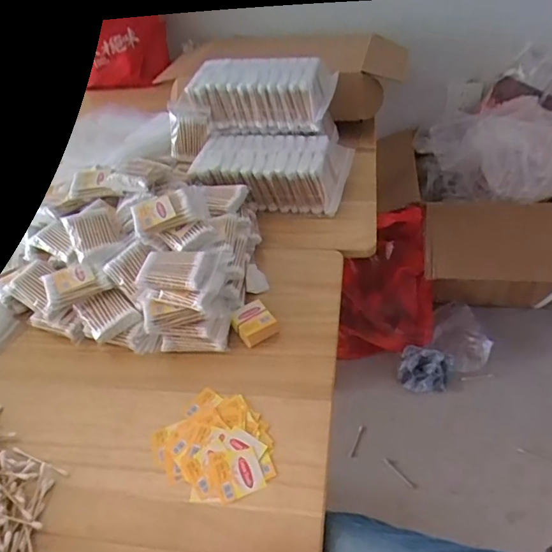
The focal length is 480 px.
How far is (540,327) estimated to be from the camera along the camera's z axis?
3.913ft

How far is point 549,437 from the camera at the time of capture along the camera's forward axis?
954mm

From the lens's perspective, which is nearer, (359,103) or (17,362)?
(17,362)

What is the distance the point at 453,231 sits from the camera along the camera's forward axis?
1016 mm

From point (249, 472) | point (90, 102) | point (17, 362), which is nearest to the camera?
point (249, 472)

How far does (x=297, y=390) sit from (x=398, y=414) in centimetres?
61.7

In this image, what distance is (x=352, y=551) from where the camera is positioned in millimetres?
393

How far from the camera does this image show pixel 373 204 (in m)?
0.72

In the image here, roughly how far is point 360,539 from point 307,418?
0.381ft

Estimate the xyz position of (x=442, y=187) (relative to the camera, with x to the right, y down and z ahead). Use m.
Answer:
(0.392, -0.209, 1.139)

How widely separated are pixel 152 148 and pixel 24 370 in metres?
0.44

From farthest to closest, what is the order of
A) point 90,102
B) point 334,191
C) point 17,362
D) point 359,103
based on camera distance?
point 90,102 > point 359,103 > point 334,191 > point 17,362

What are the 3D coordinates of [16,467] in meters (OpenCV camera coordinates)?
(-0.248, 0.183, 0.463)

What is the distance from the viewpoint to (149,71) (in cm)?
113.0

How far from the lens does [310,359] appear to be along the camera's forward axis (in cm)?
52.8

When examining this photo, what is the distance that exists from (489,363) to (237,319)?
0.74 metres

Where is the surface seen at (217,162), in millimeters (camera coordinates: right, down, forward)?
(-87, -166, 711)

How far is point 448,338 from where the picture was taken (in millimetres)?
1133

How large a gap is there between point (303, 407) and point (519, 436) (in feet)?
2.26

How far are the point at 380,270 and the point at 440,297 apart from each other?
21.0cm

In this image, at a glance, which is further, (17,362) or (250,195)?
(250,195)

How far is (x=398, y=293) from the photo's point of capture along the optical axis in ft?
3.72

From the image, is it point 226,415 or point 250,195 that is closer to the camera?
point 226,415
